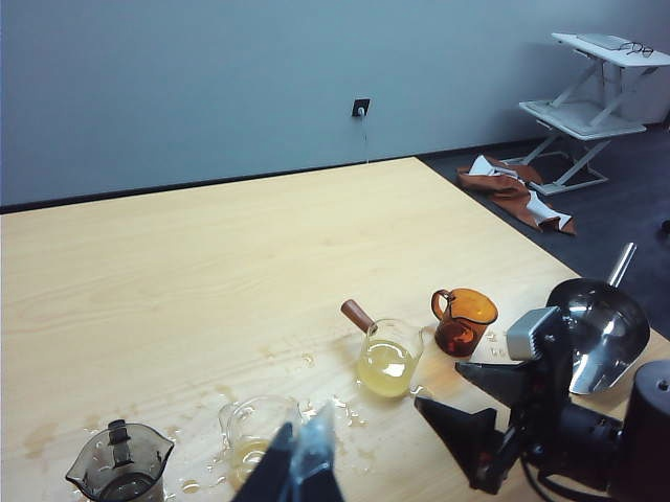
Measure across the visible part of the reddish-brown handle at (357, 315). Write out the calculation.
Actual span ≈ 3.9 cm
Edge pixels: (344, 302), (368, 326)
Span in the image = sqrt((368 - 344)^2 + (326 - 302)^2) = 34 px
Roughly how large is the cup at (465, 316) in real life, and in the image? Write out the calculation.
Actual span ≈ 7.8 cm
Edge pixels: (462, 287), (469, 354)
Span in the image = sqrt((469 - 462)^2 + (354 - 287)^2) = 67 px
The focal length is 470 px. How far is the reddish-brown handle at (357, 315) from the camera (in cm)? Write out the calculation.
Depth = focal length * actual span / span in the image = 470 * 3.9 / 34 = 53.9 cm
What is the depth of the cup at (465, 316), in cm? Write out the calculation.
Depth = focal length * actual span / span in the image = 470 * 7.8 / 67 = 54.7 cm
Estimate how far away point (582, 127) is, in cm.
271.9
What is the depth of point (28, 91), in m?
1.514
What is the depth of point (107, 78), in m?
1.628
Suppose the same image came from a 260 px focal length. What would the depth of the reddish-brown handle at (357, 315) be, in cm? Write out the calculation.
Depth = focal length * actual span / span in the image = 260 * 3.9 / 34 = 29.8 cm
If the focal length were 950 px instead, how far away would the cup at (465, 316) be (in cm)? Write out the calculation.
Depth = focal length * actual span / span in the image = 950 * 7.8 / 67 = 110.6 cm
